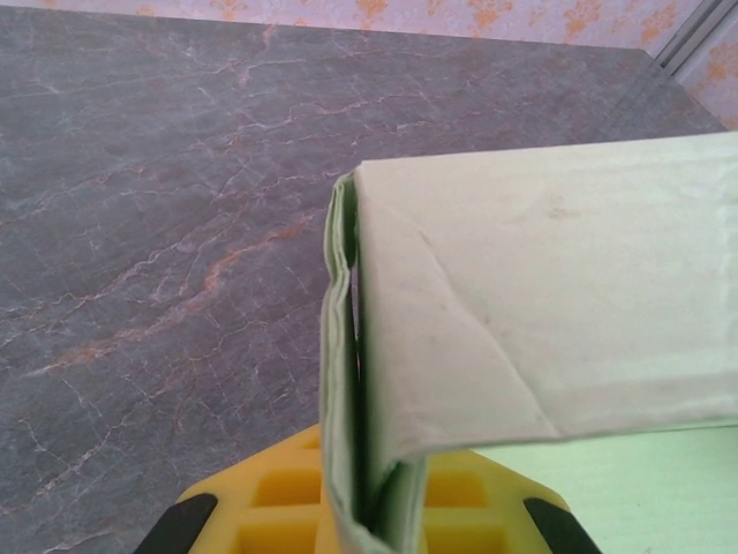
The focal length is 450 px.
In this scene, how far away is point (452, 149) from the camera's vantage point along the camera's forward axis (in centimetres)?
39.8

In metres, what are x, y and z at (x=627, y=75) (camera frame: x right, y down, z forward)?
(0.345, -0.264, 0.586)

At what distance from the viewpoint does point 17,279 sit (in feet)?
0.778

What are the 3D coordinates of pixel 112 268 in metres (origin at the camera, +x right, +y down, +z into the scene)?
(-0.142, -0.005, 0.255)

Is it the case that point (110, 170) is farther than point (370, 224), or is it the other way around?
point (110, 170)

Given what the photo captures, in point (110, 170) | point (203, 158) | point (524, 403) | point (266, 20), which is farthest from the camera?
point (266, 20)

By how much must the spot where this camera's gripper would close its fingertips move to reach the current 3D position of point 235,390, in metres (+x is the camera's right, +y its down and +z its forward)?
(-0.068, 0.024, 0.142)

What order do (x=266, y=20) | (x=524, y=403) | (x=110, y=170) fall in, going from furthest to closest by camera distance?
(x=266, y=20)
(x=110, y=170)
(x=524, y=403)

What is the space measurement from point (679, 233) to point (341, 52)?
42.6cm

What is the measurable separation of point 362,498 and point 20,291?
0.248 m

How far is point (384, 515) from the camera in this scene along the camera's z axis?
0.060 m

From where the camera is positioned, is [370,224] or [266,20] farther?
[266,20]

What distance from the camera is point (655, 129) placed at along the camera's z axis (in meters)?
0.521

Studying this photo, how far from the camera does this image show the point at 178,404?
0.735 ft

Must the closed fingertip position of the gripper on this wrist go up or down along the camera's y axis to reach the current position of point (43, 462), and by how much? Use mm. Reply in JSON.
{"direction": "down", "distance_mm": 46}

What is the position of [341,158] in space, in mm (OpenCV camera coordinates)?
(-17, -93, 354)

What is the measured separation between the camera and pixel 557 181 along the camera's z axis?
82 millimetres

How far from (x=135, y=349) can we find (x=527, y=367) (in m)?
0.224

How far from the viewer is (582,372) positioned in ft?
0.201

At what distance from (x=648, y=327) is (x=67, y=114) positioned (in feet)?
1.193

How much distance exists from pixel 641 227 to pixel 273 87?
363 mm

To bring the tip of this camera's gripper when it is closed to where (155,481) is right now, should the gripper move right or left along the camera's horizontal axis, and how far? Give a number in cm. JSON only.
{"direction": "left", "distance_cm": 9.5}

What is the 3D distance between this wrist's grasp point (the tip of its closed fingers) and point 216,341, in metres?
0.174

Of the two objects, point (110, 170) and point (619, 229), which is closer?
point (619, 229)

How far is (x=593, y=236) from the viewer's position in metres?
0.074

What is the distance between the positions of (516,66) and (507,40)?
5.6 cm

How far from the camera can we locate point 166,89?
346mm
